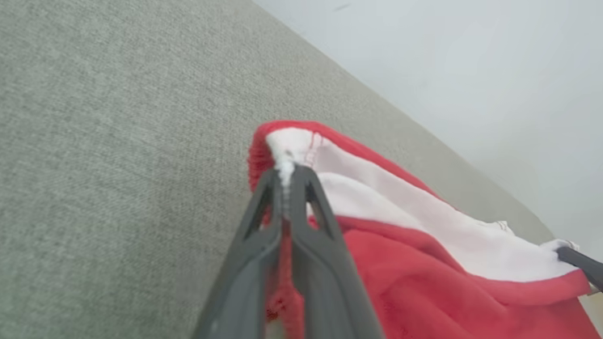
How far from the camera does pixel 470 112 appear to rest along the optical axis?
617 mm

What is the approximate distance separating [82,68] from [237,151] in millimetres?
72

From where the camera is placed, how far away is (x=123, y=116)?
143 mm

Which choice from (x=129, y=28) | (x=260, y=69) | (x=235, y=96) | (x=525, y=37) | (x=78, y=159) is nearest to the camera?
(x=78, y=159)

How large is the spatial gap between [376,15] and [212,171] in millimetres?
399

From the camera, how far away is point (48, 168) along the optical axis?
0.113m

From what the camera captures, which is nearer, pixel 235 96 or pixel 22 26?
pixel 22 26

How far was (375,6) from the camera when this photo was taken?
0.479 meters

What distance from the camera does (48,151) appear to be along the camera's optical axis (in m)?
0.115

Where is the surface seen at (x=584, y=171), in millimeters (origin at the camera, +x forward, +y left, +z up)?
(738, -523, -3)

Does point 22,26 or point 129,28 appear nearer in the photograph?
point 22,26

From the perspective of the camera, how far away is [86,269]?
10.7 centimetres

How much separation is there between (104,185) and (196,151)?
46 millimetres

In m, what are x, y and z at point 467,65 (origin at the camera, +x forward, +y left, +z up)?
(0.554, -0.231, 0.146)

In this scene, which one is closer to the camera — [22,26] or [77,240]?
[77,240]

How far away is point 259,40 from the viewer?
278 millimetres

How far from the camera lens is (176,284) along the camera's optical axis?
125 mm

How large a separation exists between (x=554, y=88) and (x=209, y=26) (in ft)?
1.861

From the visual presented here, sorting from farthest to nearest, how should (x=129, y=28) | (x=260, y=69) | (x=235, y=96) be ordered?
1. (x=260, y=69)
2. (x=235, y=96)
3. (x=129, y=28)

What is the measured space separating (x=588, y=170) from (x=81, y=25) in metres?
0.852

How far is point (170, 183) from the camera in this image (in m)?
0.143

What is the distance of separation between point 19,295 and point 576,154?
2.722 feet

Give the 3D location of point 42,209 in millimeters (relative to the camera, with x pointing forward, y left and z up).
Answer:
(106, 73, -11)
